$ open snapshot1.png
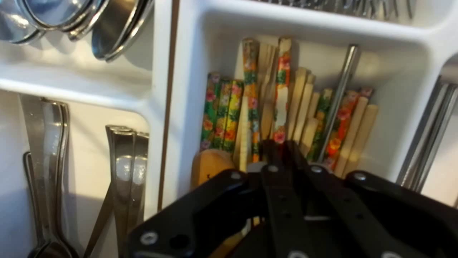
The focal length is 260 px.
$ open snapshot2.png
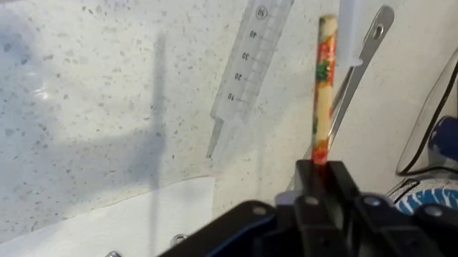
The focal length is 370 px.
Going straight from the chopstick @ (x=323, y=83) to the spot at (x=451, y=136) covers 606 millimeters.
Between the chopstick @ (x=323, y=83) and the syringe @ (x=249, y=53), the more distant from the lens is the syringe.
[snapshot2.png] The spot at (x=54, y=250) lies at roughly 281 millimeters from the camera.
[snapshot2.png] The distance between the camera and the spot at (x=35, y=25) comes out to 219 millimeters.
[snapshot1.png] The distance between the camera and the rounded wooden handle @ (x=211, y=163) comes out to 168 millimeters.
